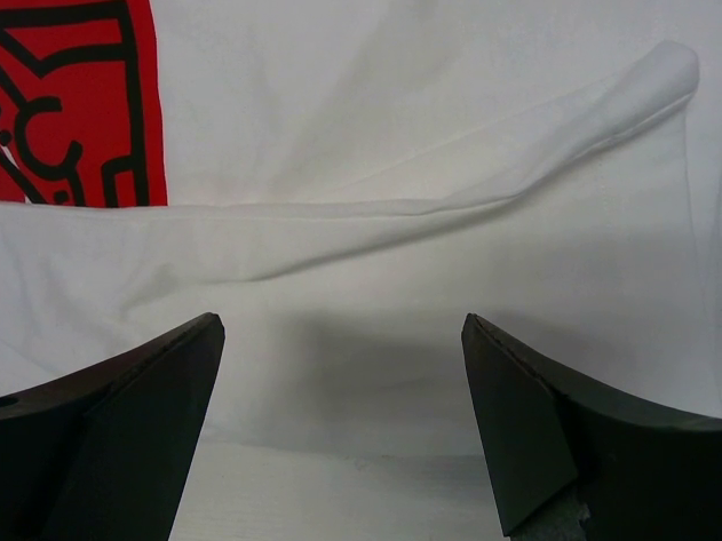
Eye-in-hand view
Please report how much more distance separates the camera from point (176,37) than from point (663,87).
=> 3.8cm
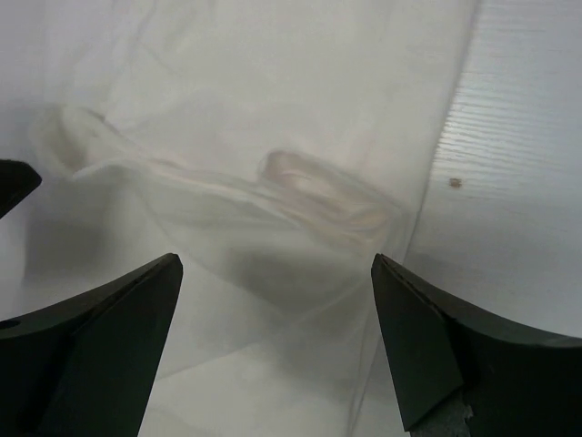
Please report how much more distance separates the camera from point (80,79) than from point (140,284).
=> 15.1cm
